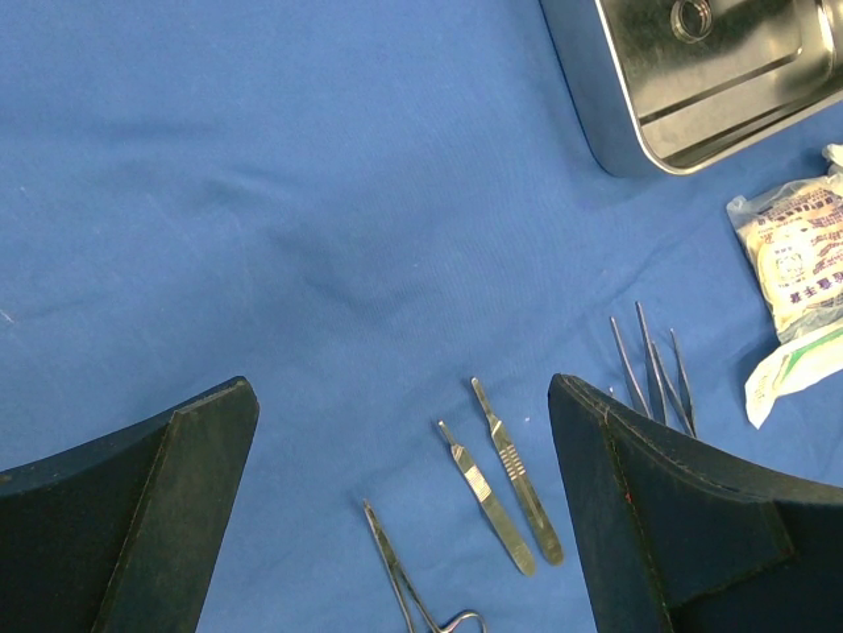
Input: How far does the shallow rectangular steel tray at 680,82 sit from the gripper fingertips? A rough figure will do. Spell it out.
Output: two hundred eighty-six millimetres
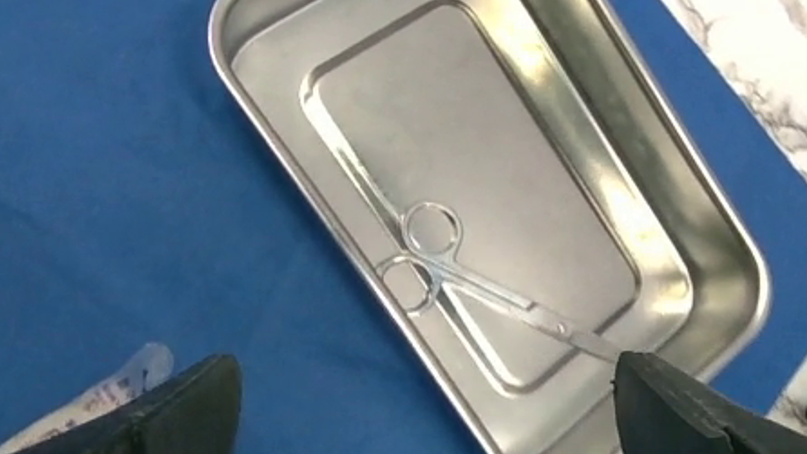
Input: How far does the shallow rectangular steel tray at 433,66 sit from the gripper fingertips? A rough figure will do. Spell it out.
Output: two hundred ten millimetres
